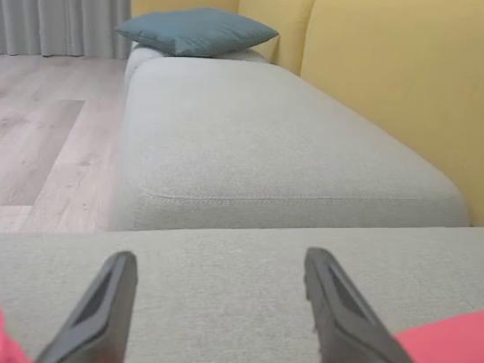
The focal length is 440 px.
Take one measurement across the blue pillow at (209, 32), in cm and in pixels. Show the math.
Real span ≈ 64.5 cm
Edges: (117, 32), (277, 32)
Apparent span = 277 − 117 = 160 px
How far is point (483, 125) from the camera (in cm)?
70.7
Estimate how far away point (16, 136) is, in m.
1.73
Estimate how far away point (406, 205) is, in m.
0.65
